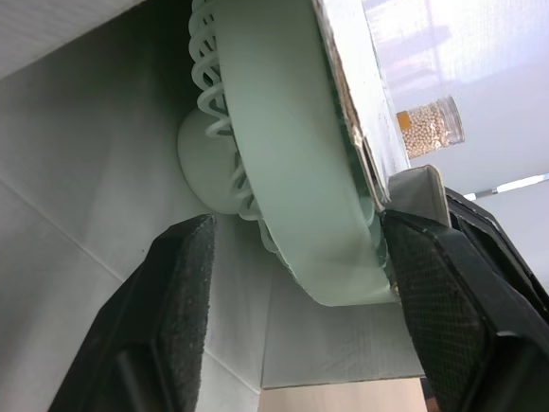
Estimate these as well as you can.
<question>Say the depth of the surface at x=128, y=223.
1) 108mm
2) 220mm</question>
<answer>1</answer>
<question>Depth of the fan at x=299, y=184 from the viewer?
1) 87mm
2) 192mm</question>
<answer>1</answer>
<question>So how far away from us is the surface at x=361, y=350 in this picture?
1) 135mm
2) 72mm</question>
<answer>1</answer>
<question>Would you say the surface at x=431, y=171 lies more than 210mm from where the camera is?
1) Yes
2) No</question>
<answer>2</answer>
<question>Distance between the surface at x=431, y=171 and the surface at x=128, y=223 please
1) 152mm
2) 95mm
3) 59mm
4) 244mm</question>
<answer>2</answer>
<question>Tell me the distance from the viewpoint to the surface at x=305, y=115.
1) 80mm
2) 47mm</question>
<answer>1</answer>
